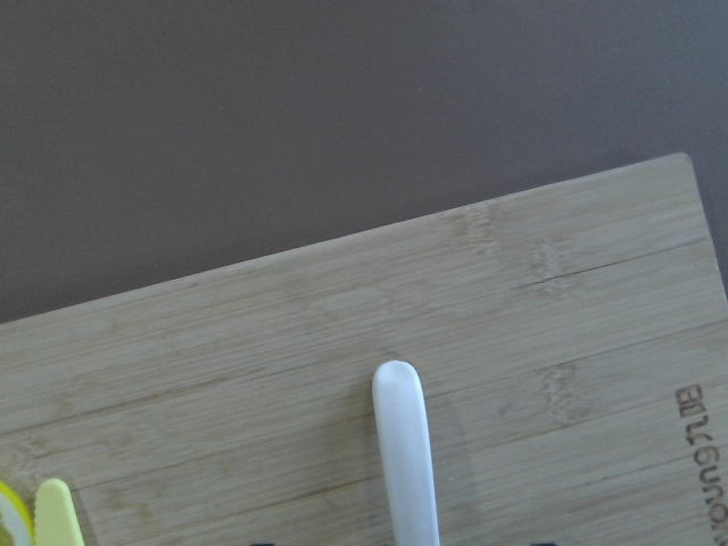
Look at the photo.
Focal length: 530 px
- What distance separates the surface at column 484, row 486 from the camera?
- 19.0 centimeters
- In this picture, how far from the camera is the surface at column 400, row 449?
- 17.5 centimeters
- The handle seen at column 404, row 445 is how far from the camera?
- 17.5 centimeters
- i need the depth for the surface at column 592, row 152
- 20.9 centimeters
